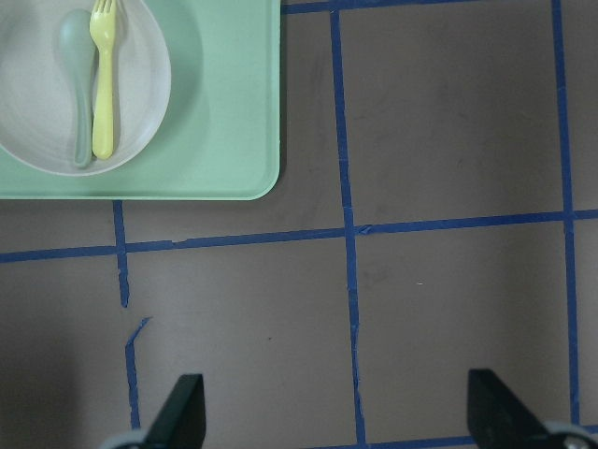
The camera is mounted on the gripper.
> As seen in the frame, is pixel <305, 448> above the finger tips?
no
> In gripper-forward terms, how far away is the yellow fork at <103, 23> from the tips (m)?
~0.297 m
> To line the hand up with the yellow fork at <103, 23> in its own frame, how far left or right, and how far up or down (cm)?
left 21.3 cm; up 23.1 cm
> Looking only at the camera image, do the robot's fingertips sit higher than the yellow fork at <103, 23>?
no
